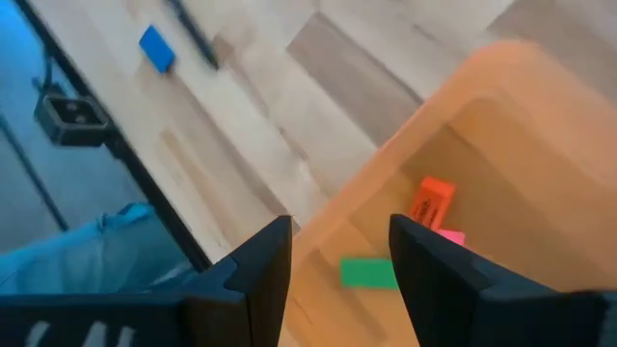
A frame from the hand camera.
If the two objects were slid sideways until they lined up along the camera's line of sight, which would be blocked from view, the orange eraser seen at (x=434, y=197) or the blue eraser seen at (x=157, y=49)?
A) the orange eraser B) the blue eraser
B
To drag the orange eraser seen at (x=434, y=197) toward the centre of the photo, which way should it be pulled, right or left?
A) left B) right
A
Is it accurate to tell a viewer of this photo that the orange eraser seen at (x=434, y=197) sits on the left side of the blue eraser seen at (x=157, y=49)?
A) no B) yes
A
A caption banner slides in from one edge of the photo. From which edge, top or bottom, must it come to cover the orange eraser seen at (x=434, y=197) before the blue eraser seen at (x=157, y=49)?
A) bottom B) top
A
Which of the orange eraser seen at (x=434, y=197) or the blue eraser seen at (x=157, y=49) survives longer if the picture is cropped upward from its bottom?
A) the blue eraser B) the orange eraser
A
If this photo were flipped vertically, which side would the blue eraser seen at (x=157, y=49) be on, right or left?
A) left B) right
A
